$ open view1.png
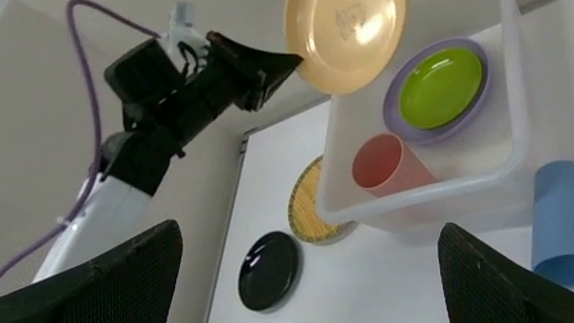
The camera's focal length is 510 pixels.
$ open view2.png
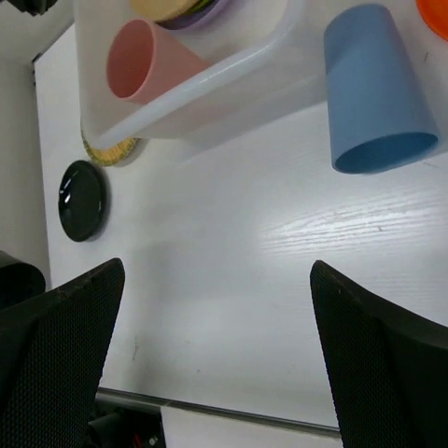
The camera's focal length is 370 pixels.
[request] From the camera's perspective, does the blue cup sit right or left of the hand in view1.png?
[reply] right
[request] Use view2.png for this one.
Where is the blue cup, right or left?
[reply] right
